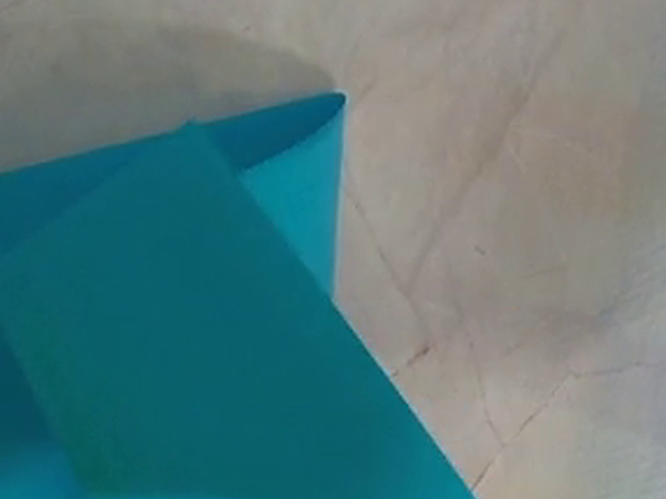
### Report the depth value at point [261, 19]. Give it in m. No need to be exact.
Maybe 0.11 meters.

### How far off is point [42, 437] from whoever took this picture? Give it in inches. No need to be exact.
It's 4 inches away.

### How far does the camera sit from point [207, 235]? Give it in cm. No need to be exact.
About 10 centimeters.

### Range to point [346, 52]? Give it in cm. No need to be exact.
The camera is 13 centimeters from point [346, 52].

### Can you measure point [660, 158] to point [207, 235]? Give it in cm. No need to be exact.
19 centimeters or so.

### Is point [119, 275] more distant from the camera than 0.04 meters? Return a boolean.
True

